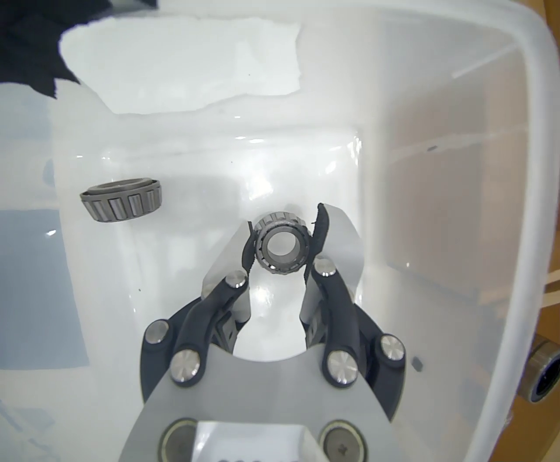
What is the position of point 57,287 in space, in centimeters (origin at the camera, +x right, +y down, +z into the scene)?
(-14.4, 4.4, 13.1)

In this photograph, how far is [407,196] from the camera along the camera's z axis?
116 millimetres

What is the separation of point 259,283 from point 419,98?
0.471ft

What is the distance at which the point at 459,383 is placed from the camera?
0.094m

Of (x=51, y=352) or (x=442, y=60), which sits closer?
(x=442, y=60)

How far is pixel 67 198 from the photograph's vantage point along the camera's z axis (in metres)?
0.123

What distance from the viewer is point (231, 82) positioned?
7.9cm

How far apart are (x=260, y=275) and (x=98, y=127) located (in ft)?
0.427

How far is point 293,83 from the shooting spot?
0.084 m

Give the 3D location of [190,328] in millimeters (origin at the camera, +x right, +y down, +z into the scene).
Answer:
(-27, 35, 67)

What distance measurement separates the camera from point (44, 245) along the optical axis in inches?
4.93

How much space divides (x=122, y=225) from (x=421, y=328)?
0.193 metres

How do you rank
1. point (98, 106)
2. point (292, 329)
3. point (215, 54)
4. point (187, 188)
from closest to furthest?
point (215, 54) < point (98, 106) < point (187, 188) < point (292, 329)

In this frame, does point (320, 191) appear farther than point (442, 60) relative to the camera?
Yes

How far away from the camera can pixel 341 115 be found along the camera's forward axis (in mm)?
126

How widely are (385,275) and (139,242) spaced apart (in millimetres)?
168

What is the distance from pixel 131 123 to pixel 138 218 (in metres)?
0.057

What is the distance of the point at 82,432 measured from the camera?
15.2cm

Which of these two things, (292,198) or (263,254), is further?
(292,198)

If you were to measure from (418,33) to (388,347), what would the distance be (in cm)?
9.8

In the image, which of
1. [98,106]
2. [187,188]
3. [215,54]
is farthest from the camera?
[187,188]

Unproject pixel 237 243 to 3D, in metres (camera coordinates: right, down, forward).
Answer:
(-0.018, 0.011, 0.107)

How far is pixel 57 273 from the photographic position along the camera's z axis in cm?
12.9
